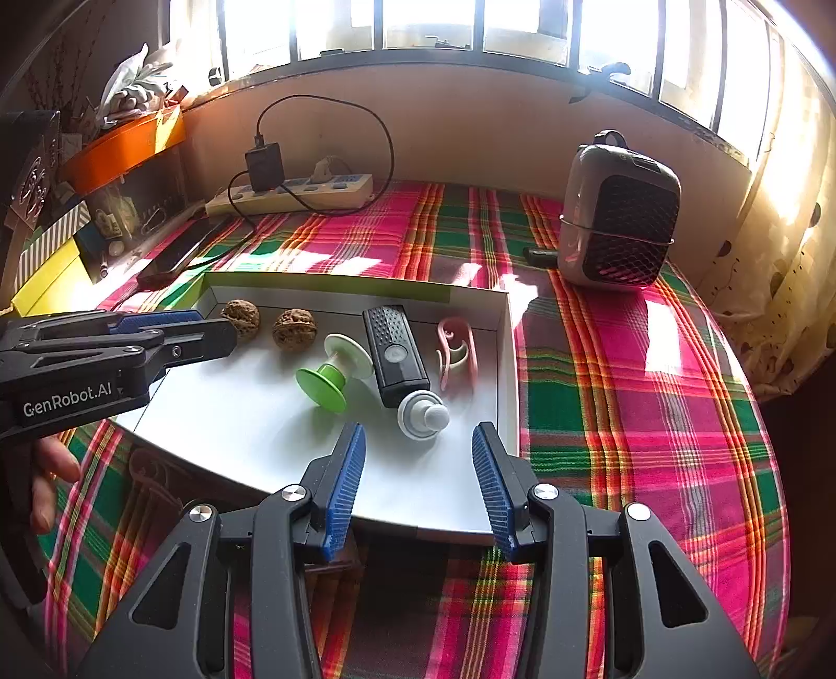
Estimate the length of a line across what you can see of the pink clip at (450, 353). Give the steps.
Actual size ≈ 2.3 cm
Edge pixels: (437, 355), (475, 351)
Size in the image = √((475 − 437)² + (355 − 351)²) = 38 px
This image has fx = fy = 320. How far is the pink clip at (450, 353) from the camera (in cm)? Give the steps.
Distance from the camera = focal length × actual size ÷ size in the image = 320 × 2.3 ÷ 38 = 19.4 cm
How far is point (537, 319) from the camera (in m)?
0.24
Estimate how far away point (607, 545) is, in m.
0.06
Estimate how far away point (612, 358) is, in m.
0.21
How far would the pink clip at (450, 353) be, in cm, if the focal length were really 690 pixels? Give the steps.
Distance from the camera = focal length × actual size ÷ size in the image = 690 × 2.3 ÷ 38 = 41.8 cm
